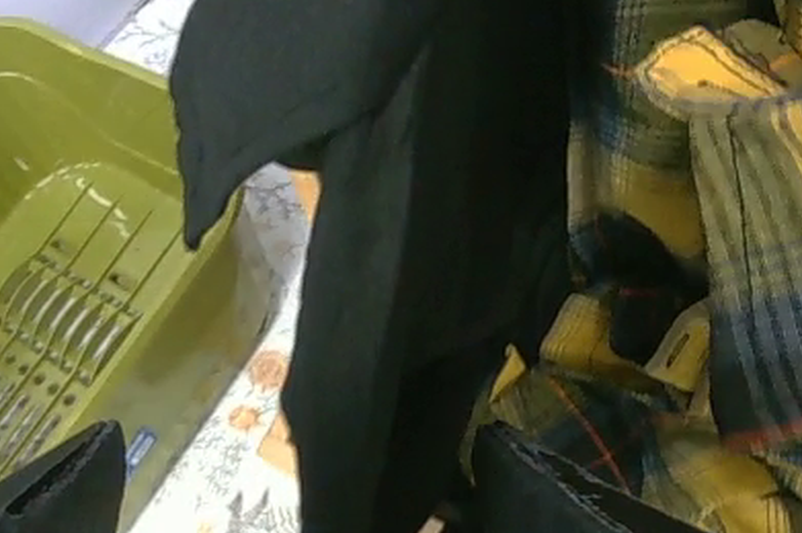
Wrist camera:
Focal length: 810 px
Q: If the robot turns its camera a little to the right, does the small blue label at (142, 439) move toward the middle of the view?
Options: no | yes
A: no
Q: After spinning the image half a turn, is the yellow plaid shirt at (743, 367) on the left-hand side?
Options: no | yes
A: yes
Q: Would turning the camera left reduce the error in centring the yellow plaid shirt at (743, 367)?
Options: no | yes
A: no
